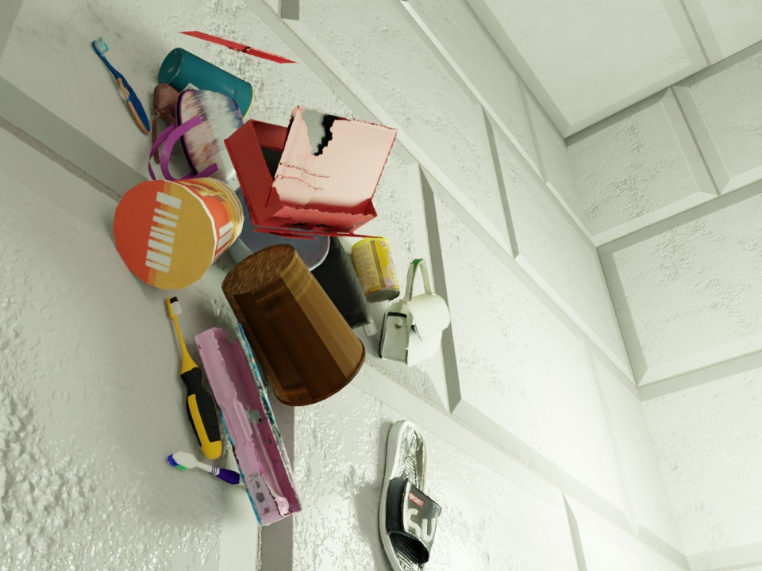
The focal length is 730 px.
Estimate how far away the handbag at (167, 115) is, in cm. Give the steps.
Edges: (159, 84), (154, 141)
Actual size across the line of sight ≈ 7.7 cm
Size in pixels = √((159 − 154)² + (141 − 84)²) = 57 px
Depth = focal length × actual size / size in pixels = 730 × 7.7 / 57 = 98.6 cm
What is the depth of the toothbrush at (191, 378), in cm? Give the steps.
Edges: (177, 297), (213, 461)
Actual size across the line of sight ≈ 19.1 cm
Size in pixels = √((213 − 177)² + (461 − 297)²) = 168 px
Depth = focal length × actual size / size in pixels = 730 × 19.1 / 168 = 83.0 cm
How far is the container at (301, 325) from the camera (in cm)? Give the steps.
Edges: (245, 258), (335, 394)
Actual size across the line of sight ≈ 20.4 cm
Size in pixels = √((335 − 245)² + (394 − 258)²) = 163 px
Depth = focal length × actual size / size in pixels = 730 × 20.4 / 163 = 91.4 cm
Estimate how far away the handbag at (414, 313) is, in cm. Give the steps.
Edges: (425, 260), (381, 358)
Actual size across the line of sight ≈ 18.3 cm
Size in pixels = √((425 − 381)² + (358 − 260)²) = 107 px
Depth = focal length × actual size / size in pixels = 730 × 18.3 / 107 = 124.9 cm
